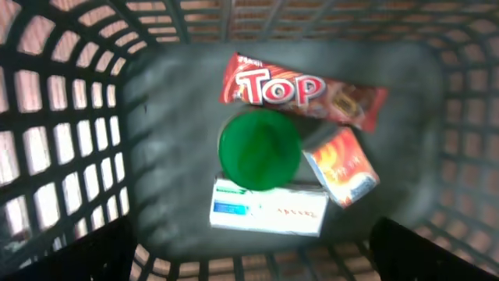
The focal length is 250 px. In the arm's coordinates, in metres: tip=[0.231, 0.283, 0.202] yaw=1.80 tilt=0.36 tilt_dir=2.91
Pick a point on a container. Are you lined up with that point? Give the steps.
Container: at (260, 150)
Where the gripper would land: (227, 165)
Offset right in the picture: about 0.025 m
Offset up in the picture: about 0.013 m
Picture right, in the arm's axes = (cos(yaw), sin(yaw)) = (cos(1.80), sin(1.80)) = (-0.227, 0.974)
Picture up, in the arm's axes = (-sin(yaw), cos(yaw)) = (-0.974, -0.227)
Move = offset right * picture right + offset up * picture up = 0.025 * (-0.227, 0.974) + 0.013 * (-0.974, -0.227) = (-0.018, 0.021) m
Goal = tip + move = (0.231, 0.283) + (-0.018, 0.021) = (0.213, 0.304) m
Distance to move = sqrt((-0.018)^2 + 0.021^2) = 0.028 m
Lined up (within 0.02 m)? 0.028 >= 0.02, so no
